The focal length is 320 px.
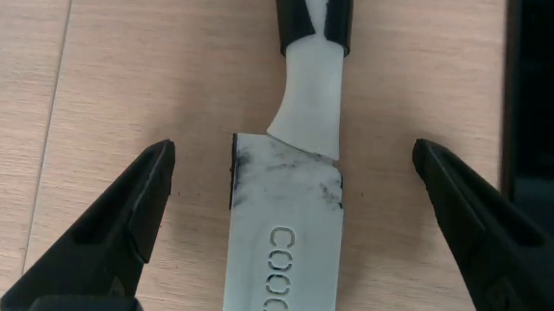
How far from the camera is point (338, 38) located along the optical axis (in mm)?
124

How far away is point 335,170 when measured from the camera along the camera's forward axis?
4.74 inches

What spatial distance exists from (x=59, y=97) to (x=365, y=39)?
14.4cm

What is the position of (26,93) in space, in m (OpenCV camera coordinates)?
(-0.119, -0.029, 0.146)

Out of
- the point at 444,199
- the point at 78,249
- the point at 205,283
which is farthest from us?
the point at 205,283

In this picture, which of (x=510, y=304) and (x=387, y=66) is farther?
(x=387, y=66)

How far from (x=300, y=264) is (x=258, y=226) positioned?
0.068 feet

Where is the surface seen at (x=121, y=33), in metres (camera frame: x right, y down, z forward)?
(-0.073, -0.058, 0.147)

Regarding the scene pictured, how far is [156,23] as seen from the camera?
0.480 feet

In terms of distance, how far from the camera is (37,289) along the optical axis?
0.062m

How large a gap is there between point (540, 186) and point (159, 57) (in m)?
0.176

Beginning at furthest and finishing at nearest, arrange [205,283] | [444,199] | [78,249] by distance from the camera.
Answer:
[205,283], [444,199], [78,249]

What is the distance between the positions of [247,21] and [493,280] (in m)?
0.133

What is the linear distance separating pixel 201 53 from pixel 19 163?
0.099m

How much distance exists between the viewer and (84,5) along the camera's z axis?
0.149 meters

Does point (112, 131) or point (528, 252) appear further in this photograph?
point (112, 131)

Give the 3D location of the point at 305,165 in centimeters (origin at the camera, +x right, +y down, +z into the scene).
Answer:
(1.1, 0.4, 12.0)

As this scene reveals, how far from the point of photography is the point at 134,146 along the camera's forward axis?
14.2cm

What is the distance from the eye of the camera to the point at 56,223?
140mm

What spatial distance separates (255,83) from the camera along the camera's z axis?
0.142 metres

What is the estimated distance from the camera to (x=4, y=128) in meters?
0.145

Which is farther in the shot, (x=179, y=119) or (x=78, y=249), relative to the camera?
(x=179, y=119)

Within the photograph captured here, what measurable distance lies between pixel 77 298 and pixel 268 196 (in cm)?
7.0
